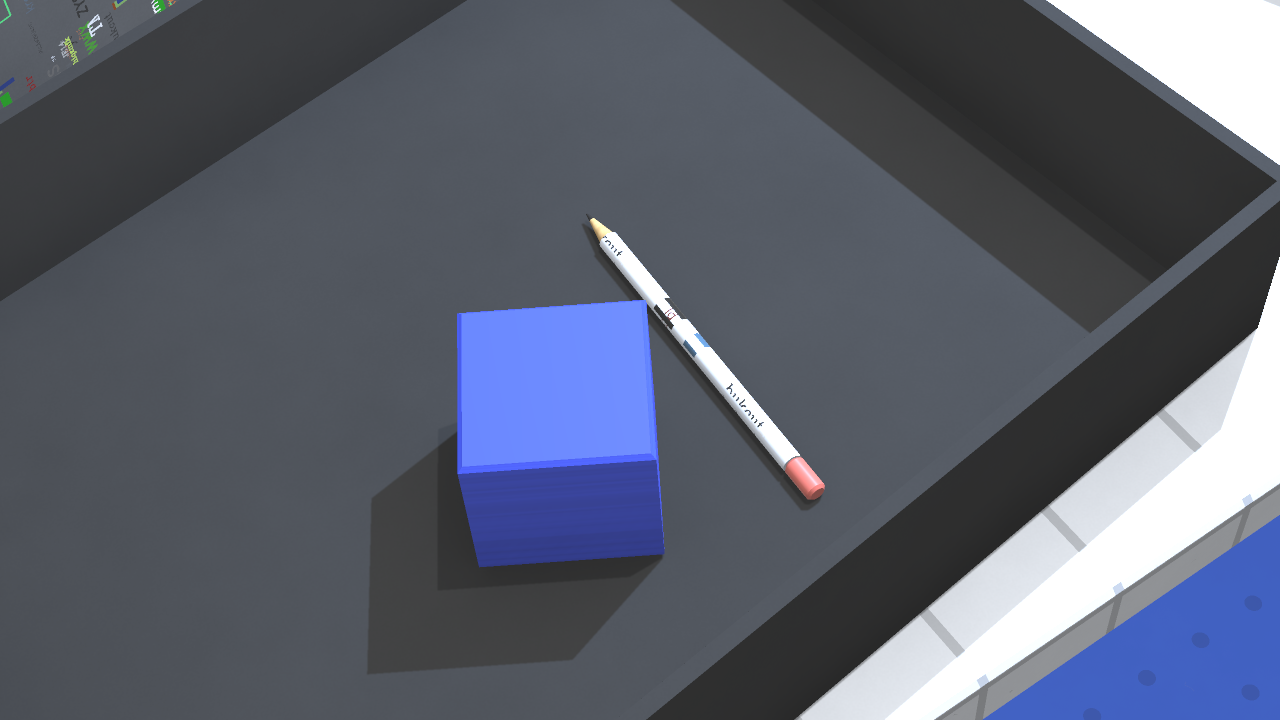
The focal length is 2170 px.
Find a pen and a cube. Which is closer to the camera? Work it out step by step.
Pen: at (709, 363), depth: about 70.3 cm
Cube: at (558, 433), depth: about 63.0 cm
Depths: 63.0 < 70.3
Answer: cube
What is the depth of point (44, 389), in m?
0.719
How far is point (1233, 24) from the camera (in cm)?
78.8
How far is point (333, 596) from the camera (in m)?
0.669
